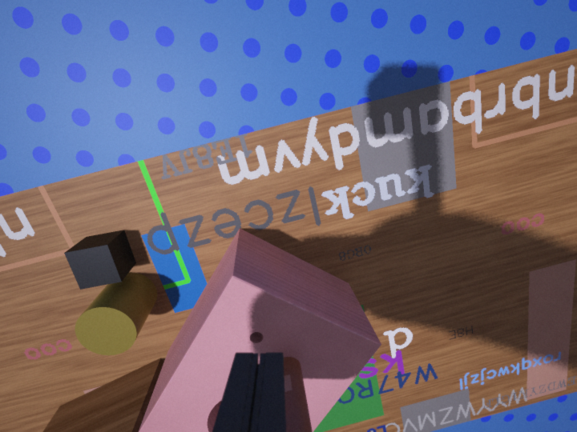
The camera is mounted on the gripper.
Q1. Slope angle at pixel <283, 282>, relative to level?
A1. 90°

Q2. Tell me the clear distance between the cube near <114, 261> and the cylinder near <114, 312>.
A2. 0.004m

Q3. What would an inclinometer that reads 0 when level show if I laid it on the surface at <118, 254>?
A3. 90°

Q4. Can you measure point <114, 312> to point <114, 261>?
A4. 0.024m

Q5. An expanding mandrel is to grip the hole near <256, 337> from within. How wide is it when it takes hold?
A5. 0.006m

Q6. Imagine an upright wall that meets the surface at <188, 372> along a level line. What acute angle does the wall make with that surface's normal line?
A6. 0°

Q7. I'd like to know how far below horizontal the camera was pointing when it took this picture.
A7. 71°

